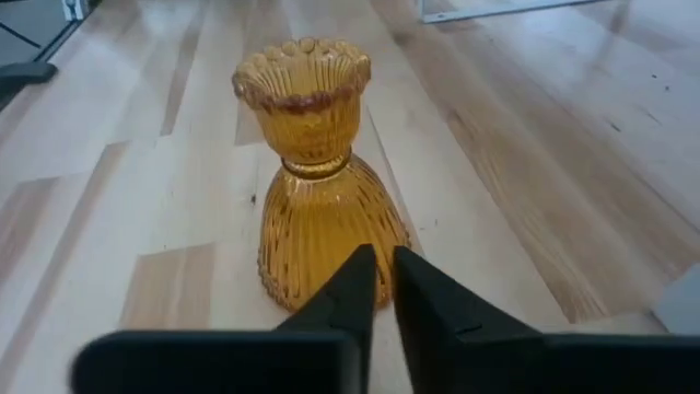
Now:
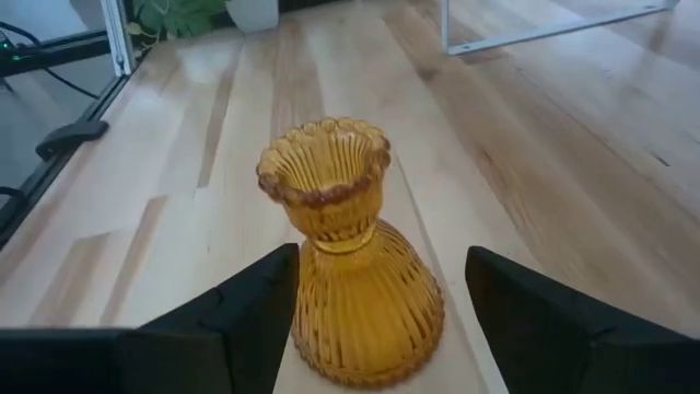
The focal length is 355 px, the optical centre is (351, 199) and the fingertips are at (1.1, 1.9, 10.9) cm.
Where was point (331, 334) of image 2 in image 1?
[301, 268]
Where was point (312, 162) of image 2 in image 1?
[292, 82]
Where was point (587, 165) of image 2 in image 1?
[551, 130]
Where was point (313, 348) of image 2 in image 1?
[282, 283]
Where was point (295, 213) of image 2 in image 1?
[271, 124]
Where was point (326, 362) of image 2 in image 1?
[294, 296]
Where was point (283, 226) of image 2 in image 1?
[251, 175]
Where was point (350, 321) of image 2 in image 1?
[321, 253]
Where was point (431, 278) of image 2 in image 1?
[399, 222]
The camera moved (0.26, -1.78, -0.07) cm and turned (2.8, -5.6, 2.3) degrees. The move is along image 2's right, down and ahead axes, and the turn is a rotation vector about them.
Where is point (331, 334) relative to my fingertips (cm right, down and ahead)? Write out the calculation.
In image 1: (301, 268)
Lens distortion: small
With the camera's turn undone = (301, 268) rotated by (-2.8, 5.6, -2.3) degrees = (339, 287)
Parallax in y = 287 - 334 = -47 px
Pixels from centre = 287 - 199 = 88 px
Depth = (focal length * move down - pixels from centre * move ahead) / parallax = (355 * (-1.78) - 88 * (-0.07)) / (-47) = (-631.9 - (-6.16)) / (-47) = -625.74 / (-47) = 13.3 cm
Right of the camera = (x - centre x) * depth / focal length = (331 - 351) * 13.3 / 355 = -0.7 cm
Down from the camera = (y - centre y) * depth / focal length = (334 - 199) * 13.3 / 355 = 5.1 cm
Offset = (right, down, depth) - fingertips = (-0.7, 5.1, 13.3) - (1.1, 1.9, 10.9) = (-1.8, 3.2, 2.4) cm
Between the fingers? no
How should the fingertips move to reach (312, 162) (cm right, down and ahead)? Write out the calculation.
In image 1: (292, 82)
Lens distortion: small
With the camera's turn undone = (292, 82) rotated by (-2.8, 5.6, -2.3) degrees = (324, 104)
Parallax in y = 104 - 162 = -58 px
Pixels from centre = 104 - 199 = -95 px
Depth = (focal length * move down - pixels from centre * move ahead) / parallax = (355 * (-1.78) - (-95) * (-0.07)) / (-58) = (-631.9 - 6.65) / (-58) = -638.55 / (-58) = 11.0 cm
Right of the camera = (x - centre x) * depth / focal length = (312 - 351) * 11.0 / 355 = -1.2 cm
Down from the camera = (y - centre y) * depth / focal length = (162 - 199) * 11.0 / 355 = -1.1 cm
Offset = (right, down, depth) - fingertips = (-1.2, -1.1, 11.0) - (1.1, 1.9, 10.9) = (-2.3, -3.0, 0.1) cm
Between the fingers? no
